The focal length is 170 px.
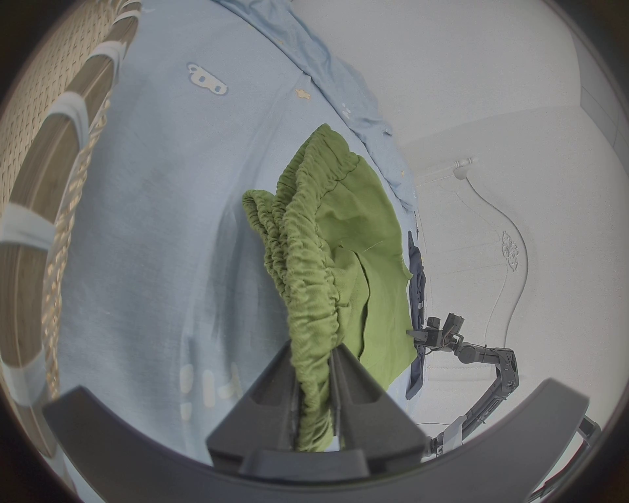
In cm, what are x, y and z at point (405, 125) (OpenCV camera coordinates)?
(81.4, -113.0, 118.7)

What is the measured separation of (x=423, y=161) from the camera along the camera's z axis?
118.3 centimetres

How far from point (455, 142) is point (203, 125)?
1785 mm

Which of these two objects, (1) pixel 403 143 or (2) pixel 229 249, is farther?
(1) pixel 403 143

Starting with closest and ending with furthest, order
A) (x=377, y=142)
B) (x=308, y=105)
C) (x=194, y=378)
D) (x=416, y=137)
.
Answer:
(x=194, y=378), (x=308, y=105), (x=377, y=142), (x=416, y=137)

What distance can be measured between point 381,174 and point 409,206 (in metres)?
0.294

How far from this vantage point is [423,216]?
103.2 cm

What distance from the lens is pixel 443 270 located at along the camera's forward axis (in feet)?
2.815

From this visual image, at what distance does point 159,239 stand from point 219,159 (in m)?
0.076

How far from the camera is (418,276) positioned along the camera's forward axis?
0.708m

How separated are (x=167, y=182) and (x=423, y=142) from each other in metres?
1.875

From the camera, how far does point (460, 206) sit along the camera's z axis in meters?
0.866

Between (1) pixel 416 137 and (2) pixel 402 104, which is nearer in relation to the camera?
(2) pixel 402 104

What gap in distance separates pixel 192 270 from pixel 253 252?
4.7 cm

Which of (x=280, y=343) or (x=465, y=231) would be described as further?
(x=465, y=231)

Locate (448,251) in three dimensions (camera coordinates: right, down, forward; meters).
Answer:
(0.809, -0.001, 0.861)

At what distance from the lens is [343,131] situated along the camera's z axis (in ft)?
1.137

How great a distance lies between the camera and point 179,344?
7.1 cm

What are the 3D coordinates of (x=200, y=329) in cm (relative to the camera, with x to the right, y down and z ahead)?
(-6.7, 4.6, 8.3)

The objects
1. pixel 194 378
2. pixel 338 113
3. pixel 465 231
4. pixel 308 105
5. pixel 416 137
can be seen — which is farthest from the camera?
pixel 416 137

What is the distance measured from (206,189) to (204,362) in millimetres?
112

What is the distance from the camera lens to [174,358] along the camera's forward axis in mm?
67

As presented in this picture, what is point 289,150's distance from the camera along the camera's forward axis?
180mm
